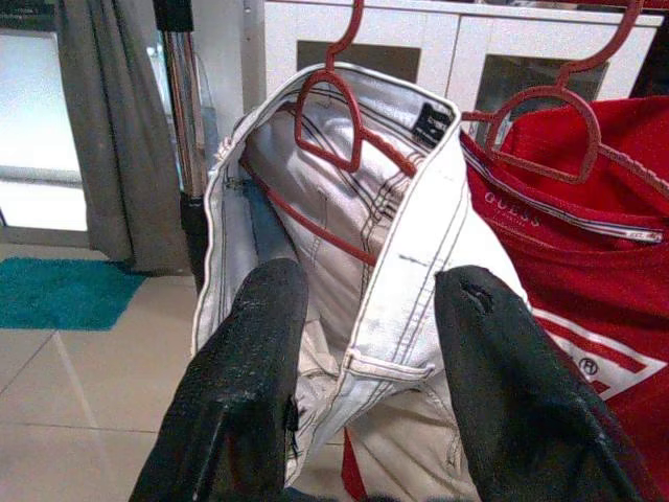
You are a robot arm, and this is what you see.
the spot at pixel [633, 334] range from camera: 322 mm
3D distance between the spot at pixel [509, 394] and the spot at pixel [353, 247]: 250 mm
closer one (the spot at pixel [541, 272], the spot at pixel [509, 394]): the spot at pixel [509, 394]
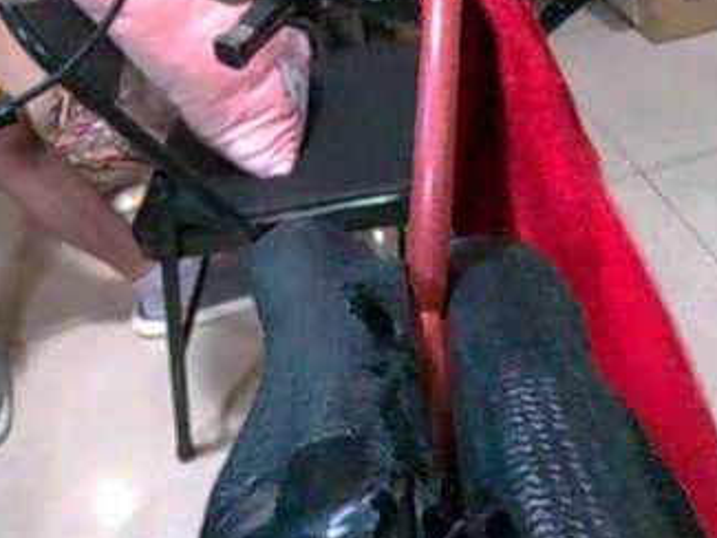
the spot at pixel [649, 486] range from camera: 64 mm
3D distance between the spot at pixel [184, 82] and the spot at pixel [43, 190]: 473 mm
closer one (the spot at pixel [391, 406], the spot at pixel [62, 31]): the spot at pixel [391, 406]
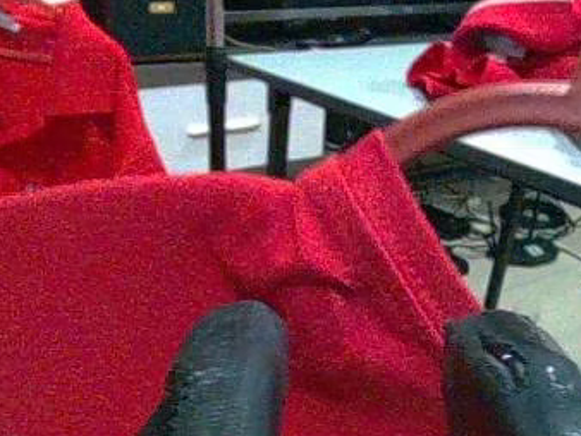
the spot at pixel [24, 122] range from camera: 768 mm
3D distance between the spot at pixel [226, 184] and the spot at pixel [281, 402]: 59 mm
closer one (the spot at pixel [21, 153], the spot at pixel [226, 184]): the spot at pixel [226, 184]
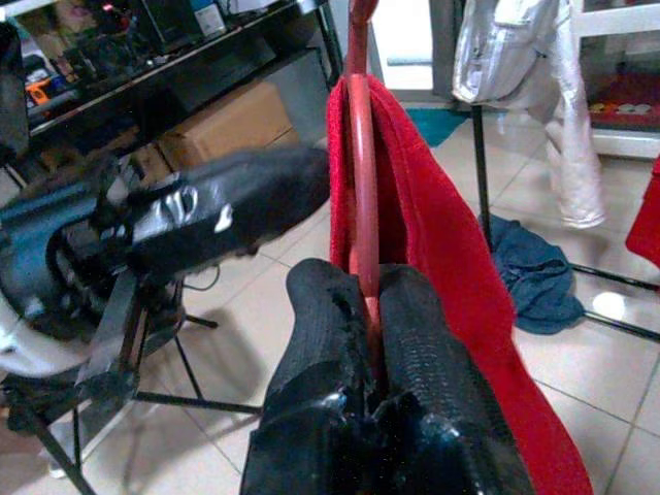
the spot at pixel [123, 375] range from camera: 118 mm
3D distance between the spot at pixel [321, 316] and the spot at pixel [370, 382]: 15 mm
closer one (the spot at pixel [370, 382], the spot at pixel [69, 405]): the spot at pixel [370, 382]
